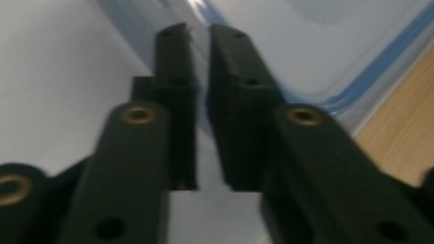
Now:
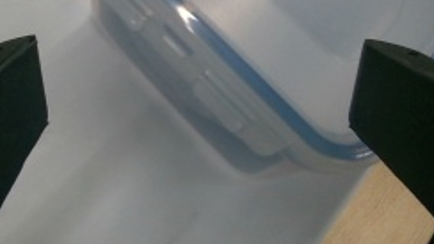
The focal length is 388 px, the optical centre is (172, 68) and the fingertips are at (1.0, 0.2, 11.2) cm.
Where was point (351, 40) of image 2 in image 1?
[328, 9]
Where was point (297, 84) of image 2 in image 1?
[273, 44]
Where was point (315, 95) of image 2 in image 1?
[294, 57]
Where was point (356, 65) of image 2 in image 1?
[333, 32]
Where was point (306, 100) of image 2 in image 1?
[282, 60]
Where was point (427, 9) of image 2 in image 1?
out of view
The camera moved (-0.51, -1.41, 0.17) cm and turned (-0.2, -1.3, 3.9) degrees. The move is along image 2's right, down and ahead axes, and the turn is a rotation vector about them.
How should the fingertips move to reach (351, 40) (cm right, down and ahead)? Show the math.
In image 1: (328, 9)
Lens distortion: small
With the camera's turn undone = (328, 9) rotated by (0.2, 1.3, -3.9) degrees = (334, -4)
Shift in y = -4 - 40 = -44 px
Pixels from centre = -4 - 68 = -72 px
Depth = (focal length * move down - pixels from centre * move ahead) / shift = (388 * (-1.41) - (-72) * 0.17) / (-44) = (-547.08 - (-12.24)) / (-44) = -534.84 / (-44) = 12.2 cm
Right of the camera = (x - centre x) * depth / focal length = (351 - 172) * 12.2 / 388 = 5.6 cm
Down from the camera = (y - centre y) * depth / focal length = (40 - 68) * 12.2 / 388 = -0.9 cm
Offset = (right, down, depth) - fingertips = (5.6, -0.9, 12.2) - (1.0, 0.2, 11.2) = (4.6, -1.1, 1.0) cm
Is that point where the fingertips would close? maybe
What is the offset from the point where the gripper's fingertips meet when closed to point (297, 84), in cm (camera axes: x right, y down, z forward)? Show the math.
In image 1: (273, 44)
Lens distortion: small
With the camera's turn undone = (273, 44) rotated by (0.2, 1.3, -3.9) degrees = (281, 35)
Shift in y = 35 - 84 = -49 px
Pixels from centre = 35 - 68 = -33 px
Depth = (focal length * move down - pixels from centre * move ahead) / shift = (388 * (-1.41) - (-33) * 0.17) / (-49) = (-547.08 - (-5.61)) / (-49) = -541.47 / (-49) = 11.1 cm
Right of the camera = (x - centre x) * depth / focal length = (297 - 172) * 11.1 / 388 = 3.6 cm
Down from the camera = (y - centre y) * depth / focal length = (84 - 68) * 11.1 / 388 = 0.5 cm
Offset = (right, down, depth) - fingertips = (3.6, 0.5, 11.1) - (1.0, 0.2, 11.2) = (2.6, 0.3, -0.1) cm
Is that point where the fingertips would close? maybe
